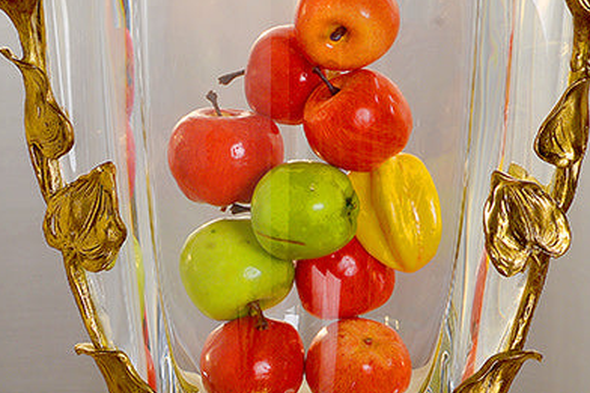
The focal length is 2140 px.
How wide must the gripper open to fit around the green apple seen at <232, 270>?
A. 4.0 centimeters
B. 2.0 centimeters
-> A.
